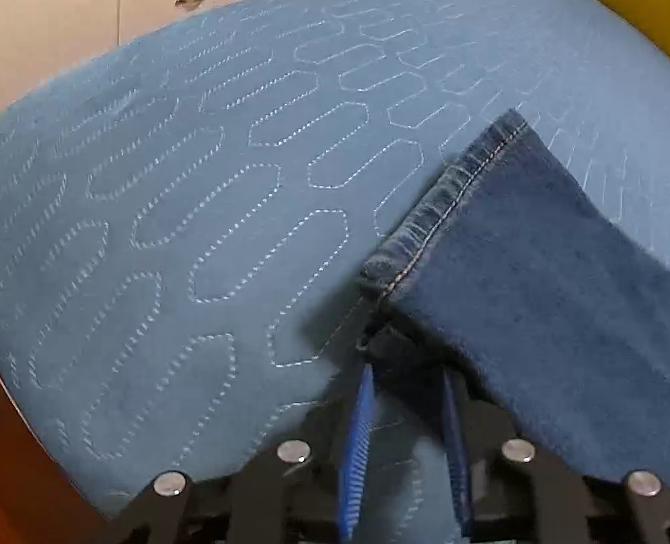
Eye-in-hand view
Please tell me the depth of the hem at (446, 186) as seen from the camera. A rough figure will do. 7 inches
How far away from the viewer does the spot at pixel (88, 482) sit? A rough figure will do. 4 inches
So how far away from us is the spot at pixel (295, 135) in this picture? A rough figure will do. 7 inches
